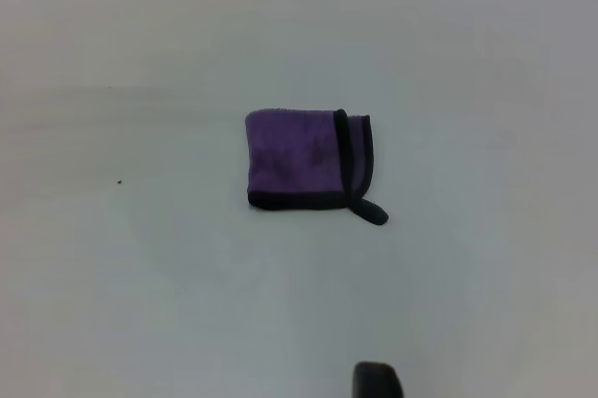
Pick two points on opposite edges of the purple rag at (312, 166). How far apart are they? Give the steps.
Actual size ≈ 11.4 cm
Edges: (250, 165), (372, 167)
Size in pixels = √((372 − 250)² + (167 − 165)²) = 122 px
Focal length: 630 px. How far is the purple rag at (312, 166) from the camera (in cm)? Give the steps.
Distance from the camera = focal length × actual size ÷ size in pixels = 630 × 11.4 ÷ 122 = 58.9 cm
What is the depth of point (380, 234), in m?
0.560
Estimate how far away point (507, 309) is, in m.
0.519
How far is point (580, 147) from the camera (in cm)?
61.2
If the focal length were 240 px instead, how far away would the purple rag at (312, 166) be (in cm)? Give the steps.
Distance from the camera = focal length × actual size ÷ size in pixels = 240 × 11.4 ÷ 122 = 22.4 cm
